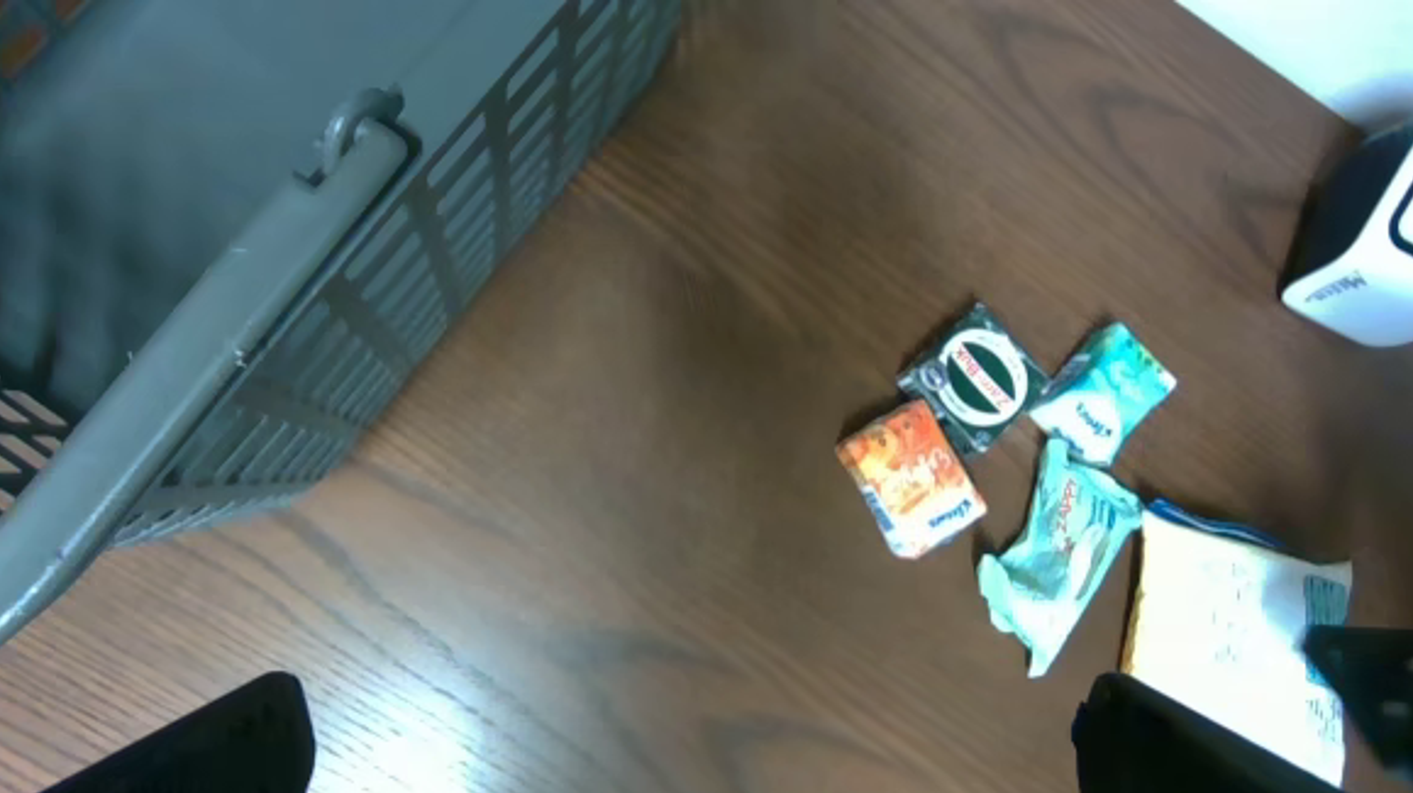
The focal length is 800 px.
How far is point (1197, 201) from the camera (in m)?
0.52
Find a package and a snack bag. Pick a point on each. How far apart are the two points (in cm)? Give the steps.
Package: at (901, 459), depth ≈ 43.0 cm
Snack bag: at (1111, 386), depth ≈ 45.1 cm
Offset in the image plane ≈ 13.3 cm
Depth offset = 45.1 - 43.0 = 2.1 cm
Distance = √(offset in the image plane² + depth offset²) = √(13.3² + 2.1²) = 13.5 cm
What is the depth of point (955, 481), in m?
0.43
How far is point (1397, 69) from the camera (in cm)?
50.1
